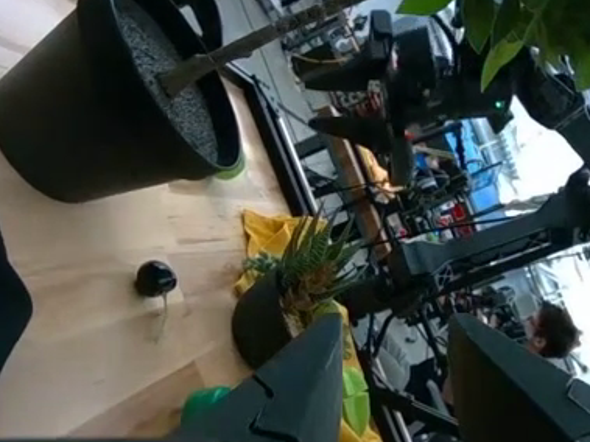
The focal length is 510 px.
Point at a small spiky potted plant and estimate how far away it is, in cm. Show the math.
Position in the image: (304, 277)
Edges: (232, 330), (348, 238)
Span in the image = sqrt((348 - 232)^2 + (330 - 238)^2) = 148 px
Real span ≈ 13.0 cm
Distance = focal length * real span / span in the image = 510 * 13.0 / 148 = 44.8 cm
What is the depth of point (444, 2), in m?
0.256
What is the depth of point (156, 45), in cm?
30.3
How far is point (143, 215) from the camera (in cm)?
37.9
